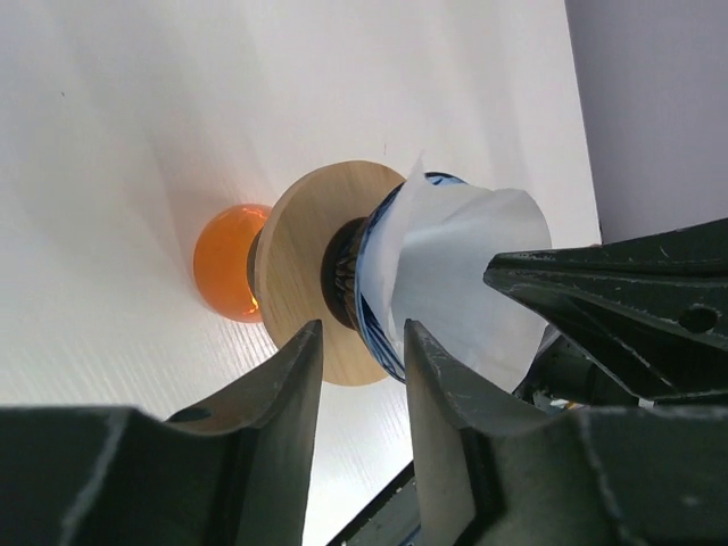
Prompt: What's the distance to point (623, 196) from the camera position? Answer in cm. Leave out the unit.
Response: 76.1

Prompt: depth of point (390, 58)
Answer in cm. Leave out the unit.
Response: 42.3

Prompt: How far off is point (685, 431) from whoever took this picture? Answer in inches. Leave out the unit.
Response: 1.3

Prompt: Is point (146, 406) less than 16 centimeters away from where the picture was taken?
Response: no

